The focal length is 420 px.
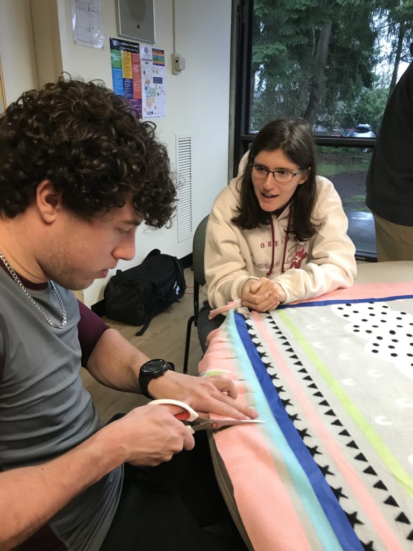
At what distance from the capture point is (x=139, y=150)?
71cm

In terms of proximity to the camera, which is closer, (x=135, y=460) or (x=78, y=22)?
(x=135, y=460)

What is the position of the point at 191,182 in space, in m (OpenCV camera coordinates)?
(-0.13, -0.79, 3.53)

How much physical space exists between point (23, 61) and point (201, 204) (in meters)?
1.88

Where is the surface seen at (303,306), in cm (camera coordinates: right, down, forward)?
(28, 9, 118)

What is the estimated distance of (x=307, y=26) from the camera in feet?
11.4

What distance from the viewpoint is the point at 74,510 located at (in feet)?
2.48

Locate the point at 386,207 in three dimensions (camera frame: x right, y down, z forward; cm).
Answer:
(84, -31, 193)

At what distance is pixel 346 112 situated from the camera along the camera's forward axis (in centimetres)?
352

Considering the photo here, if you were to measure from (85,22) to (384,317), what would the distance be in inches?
88.8

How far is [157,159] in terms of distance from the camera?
0.76m

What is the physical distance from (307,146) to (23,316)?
44.8 inches

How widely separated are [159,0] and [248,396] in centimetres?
295

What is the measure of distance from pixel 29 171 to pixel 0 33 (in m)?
1.85

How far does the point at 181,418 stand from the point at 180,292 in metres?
2.24

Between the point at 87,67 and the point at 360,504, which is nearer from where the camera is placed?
the point at 360,504

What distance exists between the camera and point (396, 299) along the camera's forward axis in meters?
1.20

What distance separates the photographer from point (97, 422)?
914 millimetres

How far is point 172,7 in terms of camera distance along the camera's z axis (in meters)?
2.96

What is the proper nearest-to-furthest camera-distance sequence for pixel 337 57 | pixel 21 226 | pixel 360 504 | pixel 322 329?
pixel 360 504, pixel 21 226, pixel 322 329, pixel 337 57

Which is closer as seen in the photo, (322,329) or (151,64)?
(322,329)

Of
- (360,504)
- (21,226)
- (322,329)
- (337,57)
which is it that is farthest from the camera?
(337,57)

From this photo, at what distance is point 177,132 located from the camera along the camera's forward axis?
323 cm
